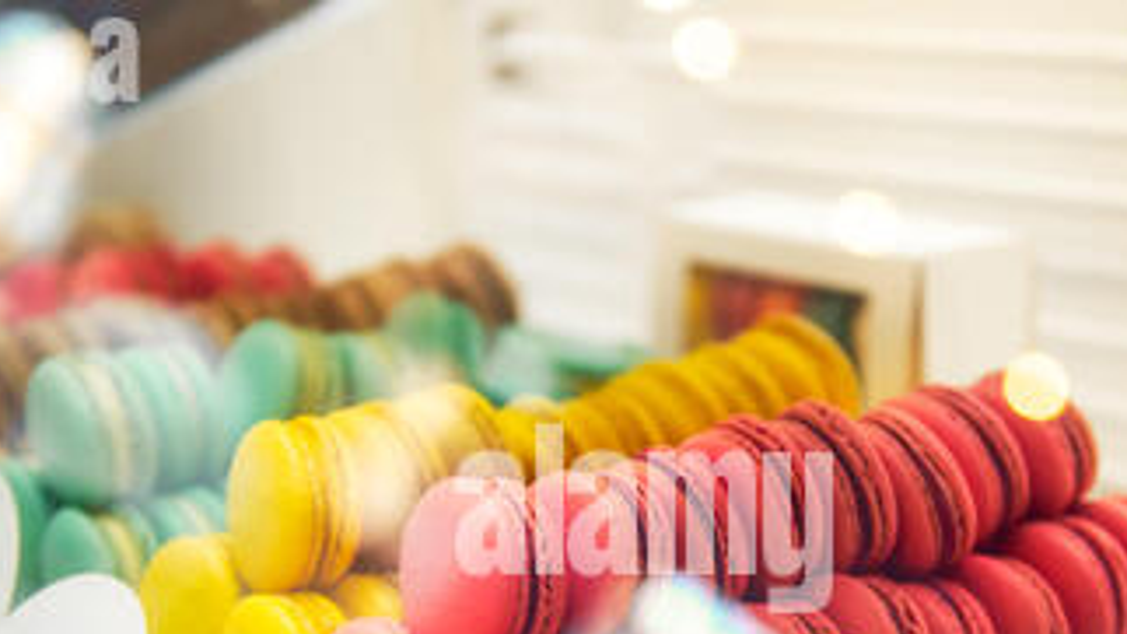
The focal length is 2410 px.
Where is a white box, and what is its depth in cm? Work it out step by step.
Position in the image: (873, 264)
Edge pixels: (663, 239), (1030, 313)
Size in pixels = √((1030 - 663)² + (313 - 239)²) = 374 px
Actual size ≈ 11.7 cm
Distance = focal length · actual size / size in pixels = 2410 · 11.7 / 374 = 75.4 cm
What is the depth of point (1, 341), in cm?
72.5
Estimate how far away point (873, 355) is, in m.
0.746
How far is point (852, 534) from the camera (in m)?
0.537
